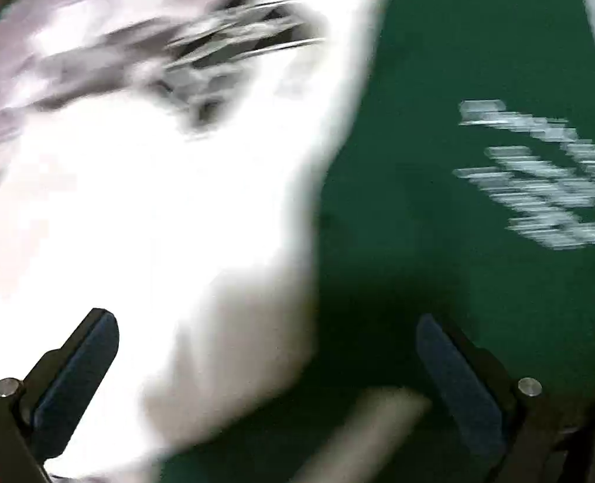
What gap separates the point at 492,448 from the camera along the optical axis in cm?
6.9

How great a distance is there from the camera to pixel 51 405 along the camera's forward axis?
6.6cm

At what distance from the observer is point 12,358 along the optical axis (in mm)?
244

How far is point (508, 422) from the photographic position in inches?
2.62

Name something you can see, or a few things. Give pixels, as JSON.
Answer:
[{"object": "jacket", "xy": [487, 136]}]

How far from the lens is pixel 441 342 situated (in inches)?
4.08

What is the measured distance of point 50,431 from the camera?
63 mm

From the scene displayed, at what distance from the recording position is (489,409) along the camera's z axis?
7.3 centimetres

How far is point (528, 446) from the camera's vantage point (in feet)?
0.174
